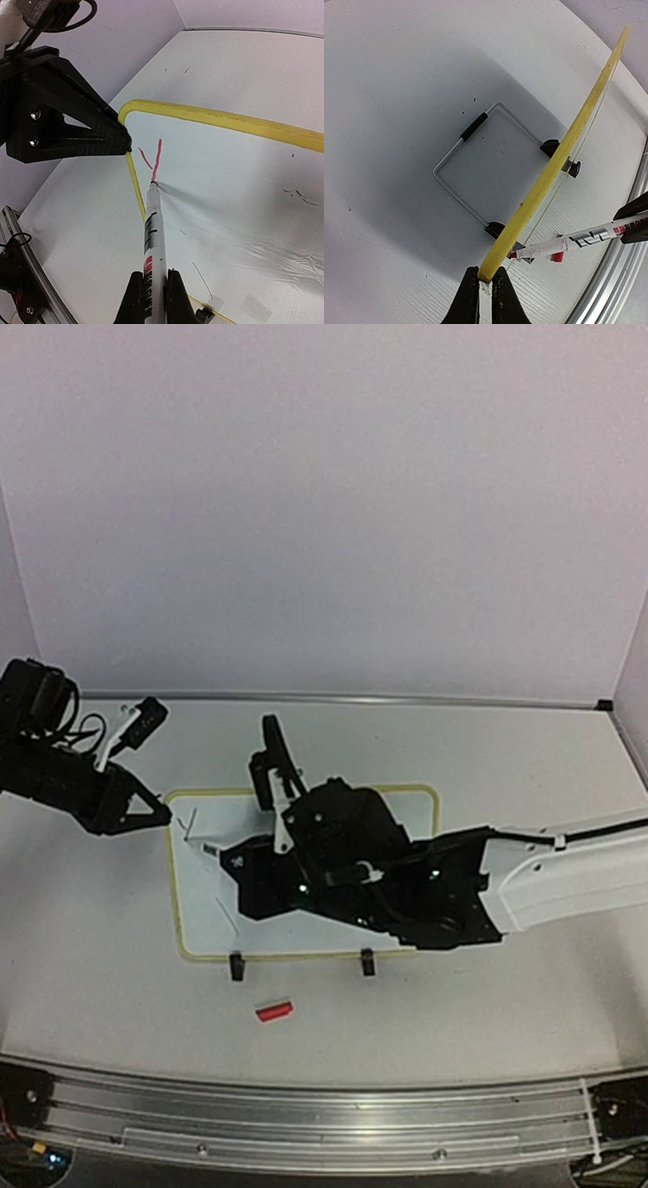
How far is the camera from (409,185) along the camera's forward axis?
270 millimetres

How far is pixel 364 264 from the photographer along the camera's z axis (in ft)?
0.73

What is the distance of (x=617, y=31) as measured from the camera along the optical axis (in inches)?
21.72

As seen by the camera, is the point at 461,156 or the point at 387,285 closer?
the point at 387,285

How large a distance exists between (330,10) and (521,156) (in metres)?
0.45

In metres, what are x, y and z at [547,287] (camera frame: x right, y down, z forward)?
(0.088, 0.180, 0.289)

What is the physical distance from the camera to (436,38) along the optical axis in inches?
13.99

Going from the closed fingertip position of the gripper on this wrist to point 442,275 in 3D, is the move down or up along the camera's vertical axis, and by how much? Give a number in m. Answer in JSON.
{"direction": "down", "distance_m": 0.085}

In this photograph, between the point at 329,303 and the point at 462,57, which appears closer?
the point at 329,303

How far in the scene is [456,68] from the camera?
348mm

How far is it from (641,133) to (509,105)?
1.280 feet

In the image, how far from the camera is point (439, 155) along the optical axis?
0.29 metres

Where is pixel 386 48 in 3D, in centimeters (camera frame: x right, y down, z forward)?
(-16.1, -18.2, 31.6)

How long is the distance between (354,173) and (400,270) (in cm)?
12.9

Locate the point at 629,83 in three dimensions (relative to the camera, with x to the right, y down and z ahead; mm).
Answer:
(427, -231, 561)

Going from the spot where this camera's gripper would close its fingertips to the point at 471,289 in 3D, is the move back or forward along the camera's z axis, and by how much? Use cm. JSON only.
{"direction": "back", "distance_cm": 2.1}

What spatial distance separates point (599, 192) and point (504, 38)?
348 millimetres

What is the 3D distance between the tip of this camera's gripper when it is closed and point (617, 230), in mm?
82

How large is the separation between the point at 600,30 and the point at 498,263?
2.510ft

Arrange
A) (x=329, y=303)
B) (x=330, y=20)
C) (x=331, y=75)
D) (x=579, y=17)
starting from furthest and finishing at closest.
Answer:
(x=579, y=17), (x=330, y=20), (x=331, y=75), (x=329, y=303)

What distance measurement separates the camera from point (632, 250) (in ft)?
1.16

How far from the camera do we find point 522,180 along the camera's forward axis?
0.33 meters

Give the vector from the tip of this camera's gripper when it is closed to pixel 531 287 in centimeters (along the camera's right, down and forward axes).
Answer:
(6.1, 12.4, 18.6)

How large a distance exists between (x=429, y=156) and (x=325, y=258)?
184mm

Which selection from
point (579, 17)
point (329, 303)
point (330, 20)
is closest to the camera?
point (329, 303)

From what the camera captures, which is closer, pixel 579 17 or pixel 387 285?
pixel 387 285

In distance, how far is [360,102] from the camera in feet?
0.91
